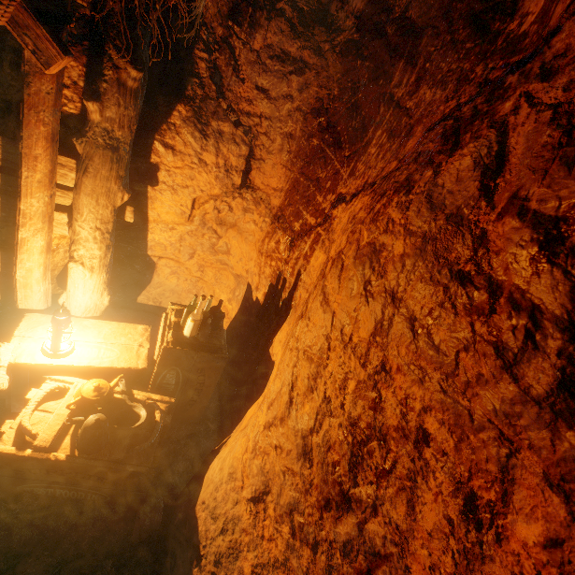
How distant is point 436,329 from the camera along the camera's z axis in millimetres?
1048

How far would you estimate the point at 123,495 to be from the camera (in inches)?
92.9

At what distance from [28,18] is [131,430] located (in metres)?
2.78

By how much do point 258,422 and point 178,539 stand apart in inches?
42.4

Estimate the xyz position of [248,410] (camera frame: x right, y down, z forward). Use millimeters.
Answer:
(-370, 1164, 2849)

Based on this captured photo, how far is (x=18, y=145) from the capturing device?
2325 millimetres

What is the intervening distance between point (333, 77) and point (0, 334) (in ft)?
13.5

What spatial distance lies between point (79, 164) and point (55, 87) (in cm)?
50

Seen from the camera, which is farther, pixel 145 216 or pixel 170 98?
pixel 145 216

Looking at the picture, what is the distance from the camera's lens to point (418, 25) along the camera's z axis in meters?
1.82

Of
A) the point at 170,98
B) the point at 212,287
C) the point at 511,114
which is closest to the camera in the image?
the point at 511,114

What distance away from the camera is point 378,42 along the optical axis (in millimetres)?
2183

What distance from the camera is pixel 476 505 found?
0.92 metres

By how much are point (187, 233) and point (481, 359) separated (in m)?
3.39

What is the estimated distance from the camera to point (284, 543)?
5.53ft

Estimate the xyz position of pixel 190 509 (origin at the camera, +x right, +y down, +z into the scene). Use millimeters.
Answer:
(-718, 1637, 2244)

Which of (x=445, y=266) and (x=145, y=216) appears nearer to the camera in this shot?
(x=445, y=266)

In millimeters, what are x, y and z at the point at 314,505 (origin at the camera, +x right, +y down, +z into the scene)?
(139, 1109, 1541)

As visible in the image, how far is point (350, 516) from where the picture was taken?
4.43ft

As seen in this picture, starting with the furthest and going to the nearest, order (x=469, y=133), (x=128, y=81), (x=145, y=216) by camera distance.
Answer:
1. (x=145, y=216)
2. (x=128, y=81)
3. (x=469, y=133)

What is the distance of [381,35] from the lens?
2.15 metres

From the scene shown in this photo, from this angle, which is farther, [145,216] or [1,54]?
[145,216]

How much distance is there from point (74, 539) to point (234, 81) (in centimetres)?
397
